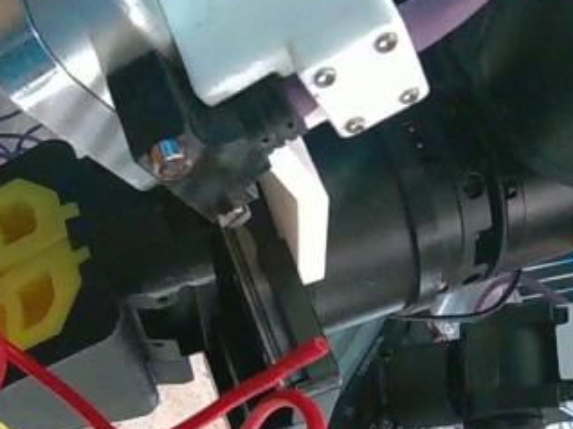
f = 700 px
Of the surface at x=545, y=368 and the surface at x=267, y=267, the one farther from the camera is the surface at x=545, y=368.
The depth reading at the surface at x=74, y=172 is 16.3 centimetres.
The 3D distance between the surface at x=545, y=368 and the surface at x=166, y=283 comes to 33.7 centimetres.
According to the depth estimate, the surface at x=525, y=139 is 15.6 centimetres from the camera.
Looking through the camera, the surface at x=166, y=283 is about 14.7 centimetres away.
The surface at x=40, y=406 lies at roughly 15.6 centimetres from the camera.
